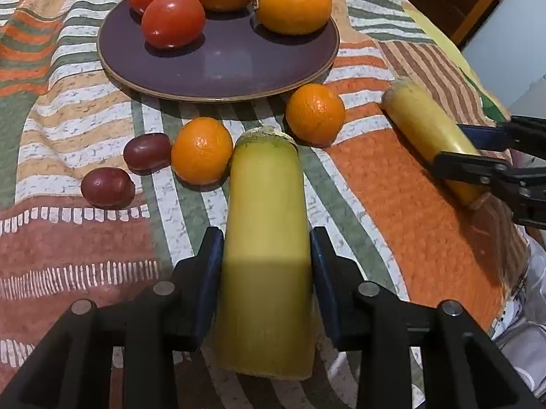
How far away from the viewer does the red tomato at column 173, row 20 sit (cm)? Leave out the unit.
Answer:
16.5
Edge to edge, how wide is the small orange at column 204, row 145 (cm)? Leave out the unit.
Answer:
2.8
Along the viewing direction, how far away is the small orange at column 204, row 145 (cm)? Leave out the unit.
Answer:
13.0
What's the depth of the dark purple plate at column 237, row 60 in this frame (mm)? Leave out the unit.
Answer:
194
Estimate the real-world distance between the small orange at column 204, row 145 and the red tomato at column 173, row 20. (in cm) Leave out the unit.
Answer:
10.0
